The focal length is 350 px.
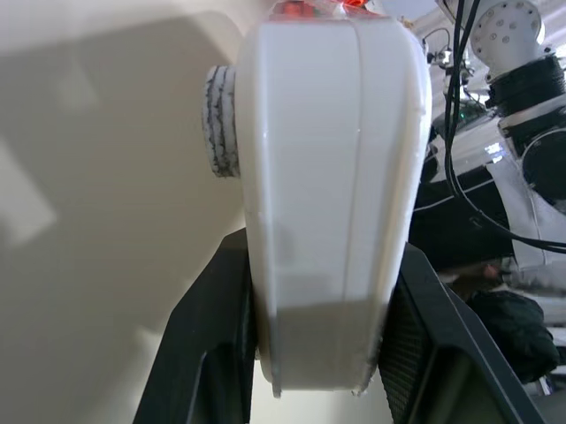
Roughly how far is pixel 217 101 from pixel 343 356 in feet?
0.183

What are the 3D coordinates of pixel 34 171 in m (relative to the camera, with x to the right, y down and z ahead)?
(-0.069, -0.012, 0.096)

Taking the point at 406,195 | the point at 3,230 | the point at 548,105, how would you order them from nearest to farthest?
the point at 406,195 < the point at 3,230 < the point at 548,105

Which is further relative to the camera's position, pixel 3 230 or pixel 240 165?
pixel 3 230

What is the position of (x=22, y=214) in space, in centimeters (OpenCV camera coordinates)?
(-6.8, 0.0, 9.0)

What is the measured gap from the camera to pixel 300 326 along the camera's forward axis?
67 millimetres

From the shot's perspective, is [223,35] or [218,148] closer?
[218,148]

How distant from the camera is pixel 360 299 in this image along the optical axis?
0.209 ft

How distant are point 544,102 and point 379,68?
32.7cm

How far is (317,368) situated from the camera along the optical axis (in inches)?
2.90

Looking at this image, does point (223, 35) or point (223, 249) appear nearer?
point (223, 249)

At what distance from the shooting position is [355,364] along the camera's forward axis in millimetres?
72

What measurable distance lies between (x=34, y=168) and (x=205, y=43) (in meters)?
0.113

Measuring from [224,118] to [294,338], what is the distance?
1.74 inches

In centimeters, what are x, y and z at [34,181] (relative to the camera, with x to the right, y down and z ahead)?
(-6.8, -0.9, 9.4)

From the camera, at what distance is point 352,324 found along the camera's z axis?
66 millimetres

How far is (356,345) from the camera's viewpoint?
6.9cm

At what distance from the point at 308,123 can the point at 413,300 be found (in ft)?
0.117

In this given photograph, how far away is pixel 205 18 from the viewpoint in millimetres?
184

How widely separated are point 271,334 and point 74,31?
12.3cm

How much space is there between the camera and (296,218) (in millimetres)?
60

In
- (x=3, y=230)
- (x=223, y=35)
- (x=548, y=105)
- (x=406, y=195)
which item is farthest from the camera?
(x=548, y=105)

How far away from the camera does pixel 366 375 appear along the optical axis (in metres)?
0.074
